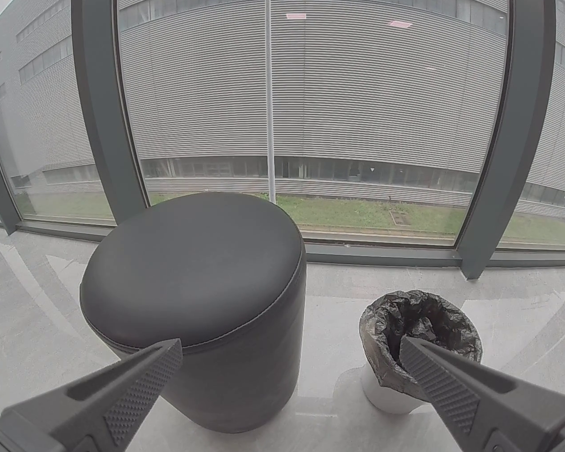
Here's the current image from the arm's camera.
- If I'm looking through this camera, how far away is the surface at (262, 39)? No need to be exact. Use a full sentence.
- In this image, the depth of the surface at (262, 39) is roughly 55 centimeters.
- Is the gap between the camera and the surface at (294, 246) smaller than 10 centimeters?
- nope
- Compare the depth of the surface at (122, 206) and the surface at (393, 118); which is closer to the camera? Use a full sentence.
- Comparing the surface at (122, 206) with the surface at (393, 118), the nearer to the camera is the surface at (393, 118).
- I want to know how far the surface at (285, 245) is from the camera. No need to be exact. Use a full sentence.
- Measured from the camera, the surface at (285, 245) is 25 centimeters away.
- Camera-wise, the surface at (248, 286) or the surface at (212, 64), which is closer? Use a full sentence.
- In the comparison between the surface at (248, 286) and the surface at (212, 64), the closer to the camera is the surface at (248, 286).
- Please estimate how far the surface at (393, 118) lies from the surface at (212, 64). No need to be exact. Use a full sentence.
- The straight-line distance between the surface at (393, 118) and the surface at (212, 64) is 56 centimeters.
